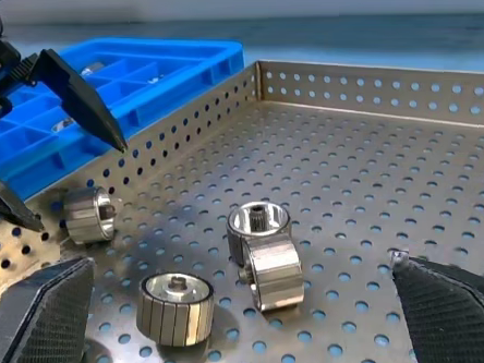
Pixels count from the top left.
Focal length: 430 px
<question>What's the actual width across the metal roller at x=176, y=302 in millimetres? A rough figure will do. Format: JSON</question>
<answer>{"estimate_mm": 33}</answer>
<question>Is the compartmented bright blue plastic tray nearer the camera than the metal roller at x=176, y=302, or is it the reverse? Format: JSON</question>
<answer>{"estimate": "metal roller"}</answer>
